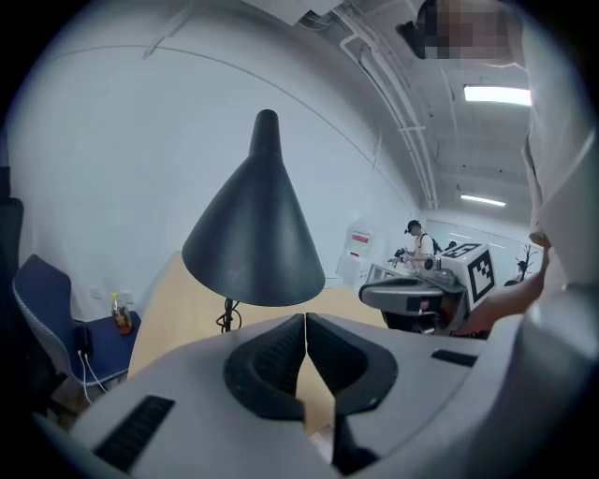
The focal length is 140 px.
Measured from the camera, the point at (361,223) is 1600 millimetres away.
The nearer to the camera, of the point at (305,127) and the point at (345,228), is the point at (305,127).
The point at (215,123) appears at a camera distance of 670 millimetres.
